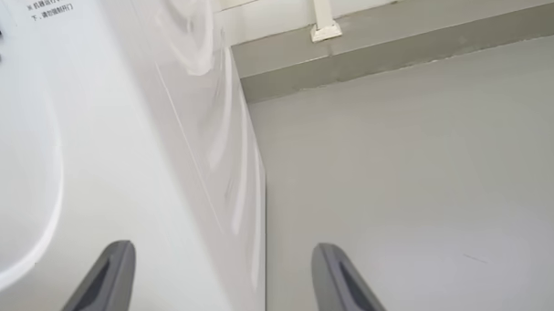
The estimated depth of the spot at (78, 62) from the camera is 0.28 m.
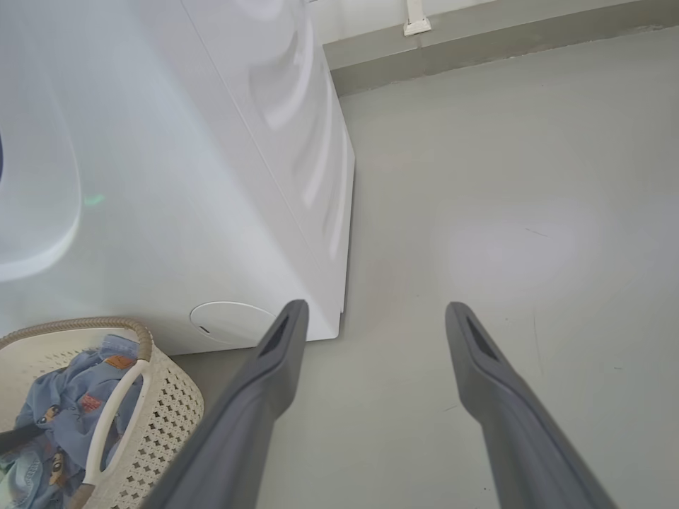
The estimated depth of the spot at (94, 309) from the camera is 0.41 m.
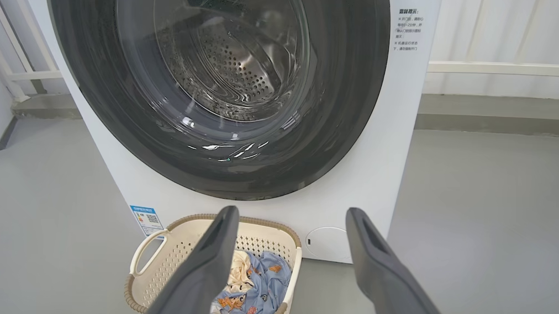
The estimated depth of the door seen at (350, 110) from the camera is 0.34 m.
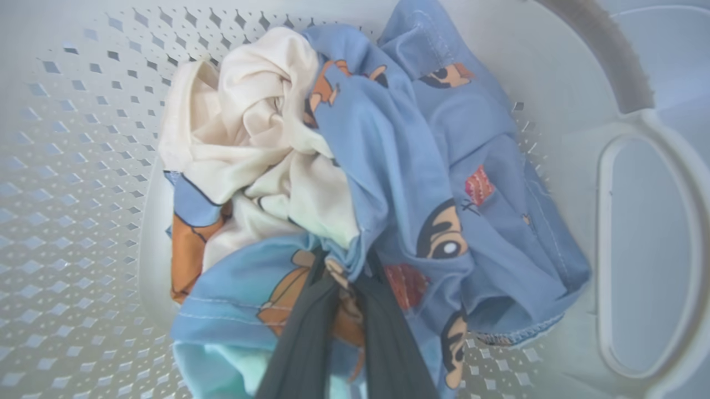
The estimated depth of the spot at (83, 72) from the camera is 0.13 m.
